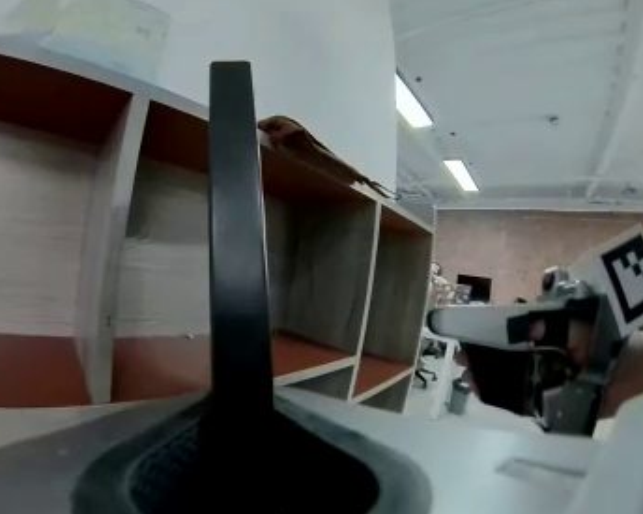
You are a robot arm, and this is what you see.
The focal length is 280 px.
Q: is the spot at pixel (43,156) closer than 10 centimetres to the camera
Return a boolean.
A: False
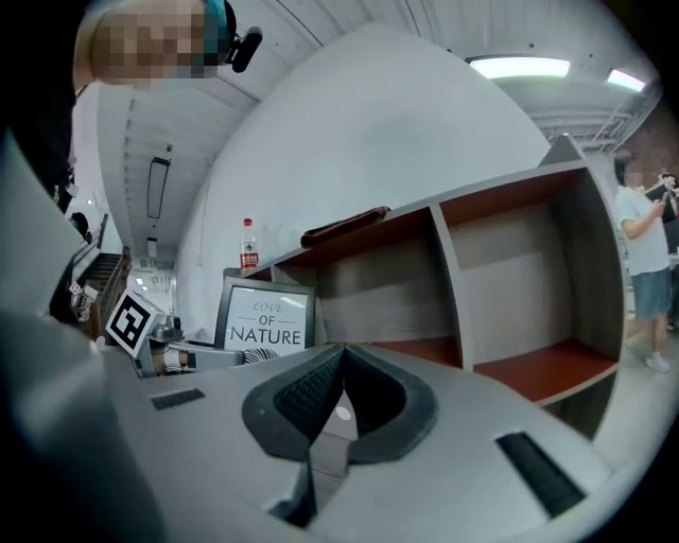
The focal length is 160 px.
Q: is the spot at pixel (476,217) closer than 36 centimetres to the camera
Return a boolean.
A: True
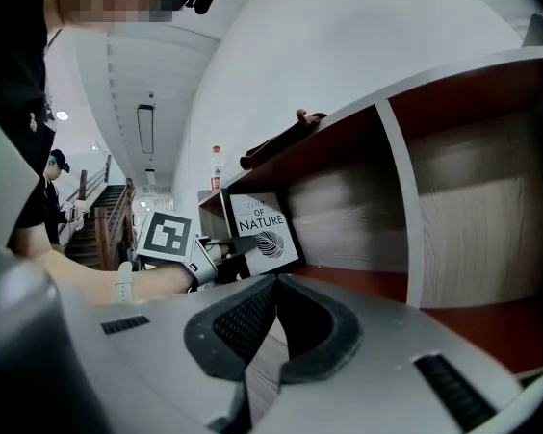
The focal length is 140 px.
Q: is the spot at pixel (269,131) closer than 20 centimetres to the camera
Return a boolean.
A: False
